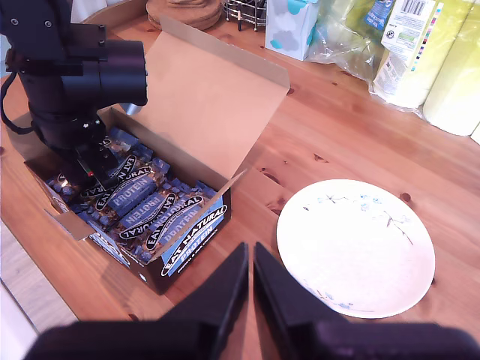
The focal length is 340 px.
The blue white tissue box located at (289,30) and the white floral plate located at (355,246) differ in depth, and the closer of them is the white floral plate.
